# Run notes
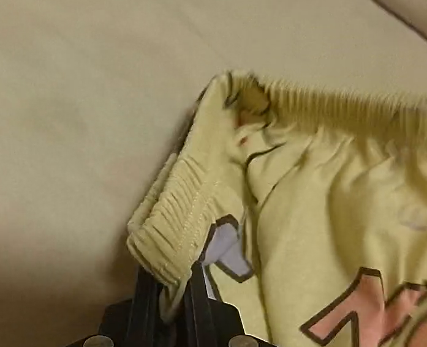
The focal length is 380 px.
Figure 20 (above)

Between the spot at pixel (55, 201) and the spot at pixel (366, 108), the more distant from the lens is the spot at pixel (366, 108).
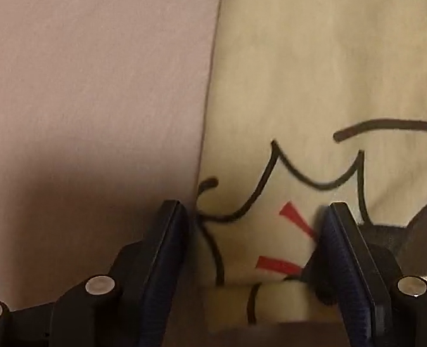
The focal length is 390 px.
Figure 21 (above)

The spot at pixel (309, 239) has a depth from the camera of 11 centimeters.
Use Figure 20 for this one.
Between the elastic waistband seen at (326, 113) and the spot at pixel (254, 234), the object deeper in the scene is the elastic waistband seen at (326, 113).
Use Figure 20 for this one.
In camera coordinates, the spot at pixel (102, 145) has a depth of 18 centimeters.
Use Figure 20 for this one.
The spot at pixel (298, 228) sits 16 centimeters from the camera.
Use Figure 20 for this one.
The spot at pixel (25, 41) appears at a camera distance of 19 centimeters.
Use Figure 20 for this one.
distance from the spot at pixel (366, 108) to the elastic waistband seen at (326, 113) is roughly 2 centimeters
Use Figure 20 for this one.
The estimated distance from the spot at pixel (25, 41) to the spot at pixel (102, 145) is 9 centimeters.
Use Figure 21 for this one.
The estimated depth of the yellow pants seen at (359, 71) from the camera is 12 centimeters.
